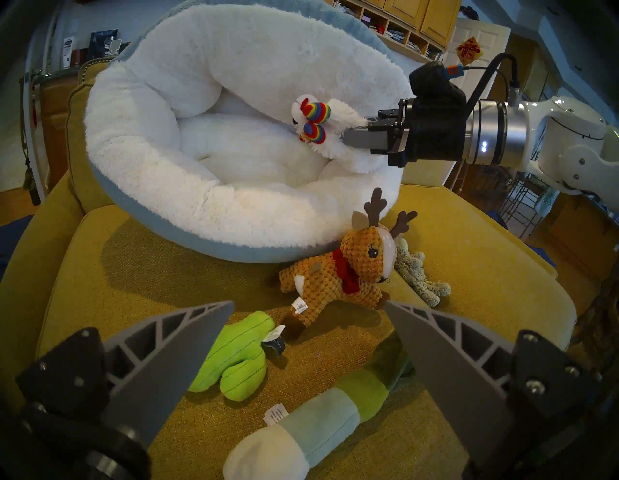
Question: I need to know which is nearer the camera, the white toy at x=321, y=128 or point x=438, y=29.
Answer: white toy at x=321, y=128

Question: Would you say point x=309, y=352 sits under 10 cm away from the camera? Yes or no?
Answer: no

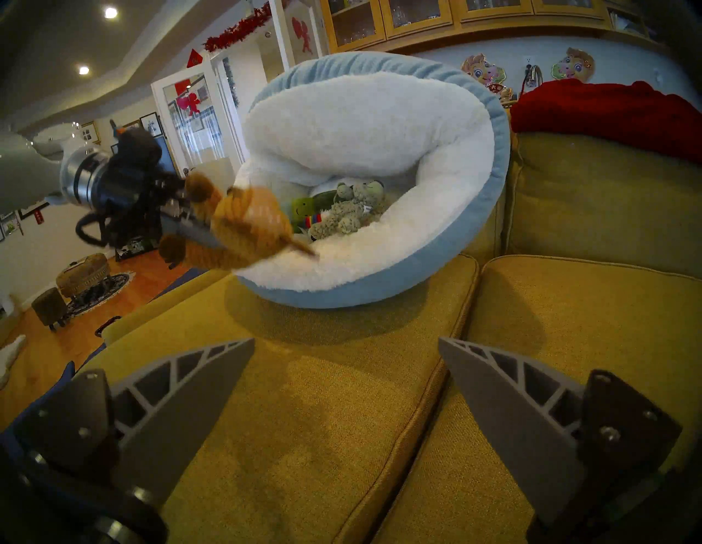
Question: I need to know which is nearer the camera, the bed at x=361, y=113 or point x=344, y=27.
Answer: bed at x=361, y=113

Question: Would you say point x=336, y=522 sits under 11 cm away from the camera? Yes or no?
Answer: no

